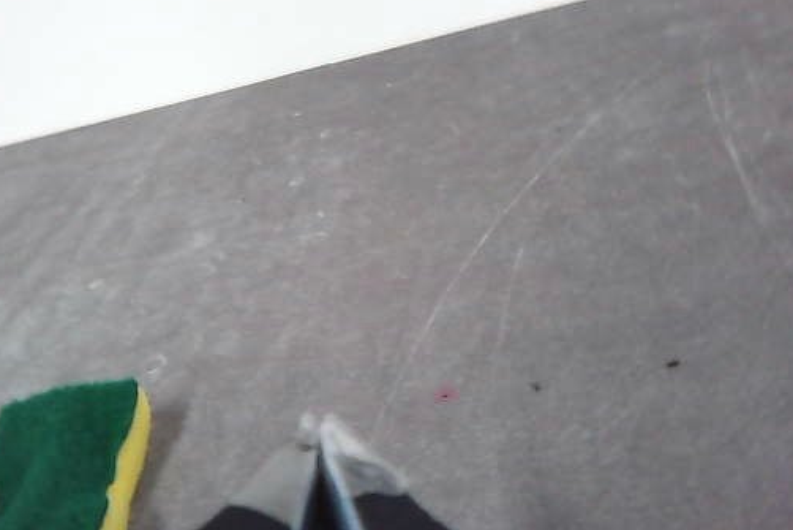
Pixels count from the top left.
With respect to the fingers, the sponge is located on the left.
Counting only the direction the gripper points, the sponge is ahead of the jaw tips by 5.3in.
